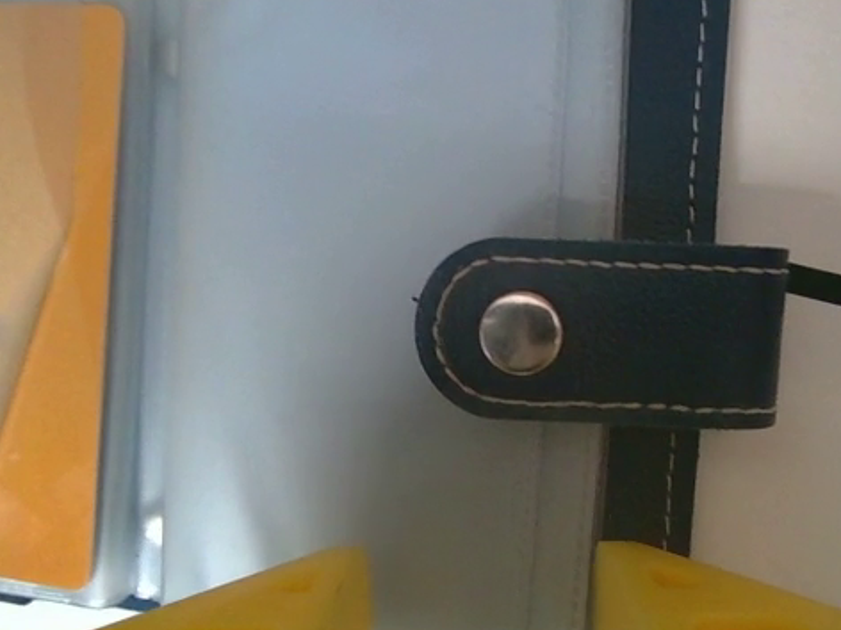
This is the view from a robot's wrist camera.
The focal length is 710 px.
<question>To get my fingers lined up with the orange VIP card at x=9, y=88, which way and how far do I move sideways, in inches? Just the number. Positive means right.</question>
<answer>-2.8</answer>
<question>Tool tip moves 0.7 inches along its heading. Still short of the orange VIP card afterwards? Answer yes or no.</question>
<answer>Yes.</answer>
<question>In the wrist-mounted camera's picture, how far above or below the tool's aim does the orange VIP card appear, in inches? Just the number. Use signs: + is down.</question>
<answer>-2.2</answer>
